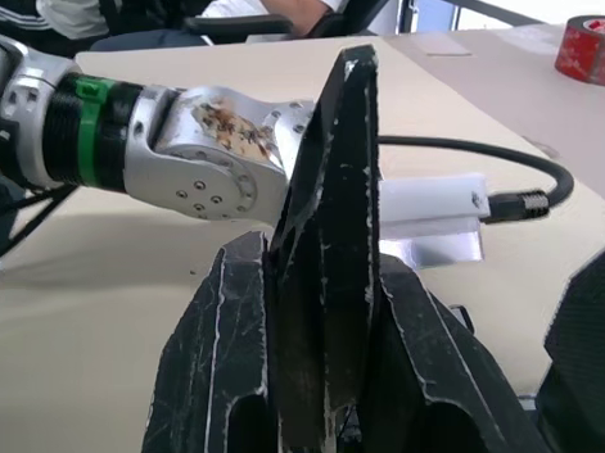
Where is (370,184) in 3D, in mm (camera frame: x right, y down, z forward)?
(9, -6, 66)

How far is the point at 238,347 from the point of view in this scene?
0.062m

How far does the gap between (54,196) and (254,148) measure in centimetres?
11.6

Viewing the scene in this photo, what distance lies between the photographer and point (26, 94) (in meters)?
0.217

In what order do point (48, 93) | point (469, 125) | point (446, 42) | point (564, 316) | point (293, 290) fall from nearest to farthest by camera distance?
1. point (293, 290)
2. point (564, 316)
3. point (48, 93)
4. point (469, 125)
5. point (446, 42)

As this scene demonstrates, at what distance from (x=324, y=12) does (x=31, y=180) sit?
1182mm

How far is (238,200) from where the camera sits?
239 mm

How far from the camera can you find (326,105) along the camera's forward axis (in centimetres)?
7.0

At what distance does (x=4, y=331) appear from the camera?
240mm

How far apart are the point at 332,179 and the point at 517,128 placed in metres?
0.431

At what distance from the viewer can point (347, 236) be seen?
6.7 cm

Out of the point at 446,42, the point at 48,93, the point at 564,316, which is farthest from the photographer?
the point at 446,42

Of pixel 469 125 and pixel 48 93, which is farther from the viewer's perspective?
pixel 469 125

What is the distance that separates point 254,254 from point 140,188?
17.4cm

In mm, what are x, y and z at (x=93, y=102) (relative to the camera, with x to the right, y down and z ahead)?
(-96, -57, 224)

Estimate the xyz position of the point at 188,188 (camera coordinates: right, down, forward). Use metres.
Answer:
(-0.053, -0.018, 0.235)

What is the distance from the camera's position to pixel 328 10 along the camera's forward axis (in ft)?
4.198

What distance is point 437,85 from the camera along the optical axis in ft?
1.744

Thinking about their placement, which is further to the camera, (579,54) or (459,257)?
(579,54)

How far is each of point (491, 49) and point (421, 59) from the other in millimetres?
104

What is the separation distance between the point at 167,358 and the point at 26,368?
0.198 metres

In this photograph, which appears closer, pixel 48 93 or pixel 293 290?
pixel 293 290

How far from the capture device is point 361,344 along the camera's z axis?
0.236 ft
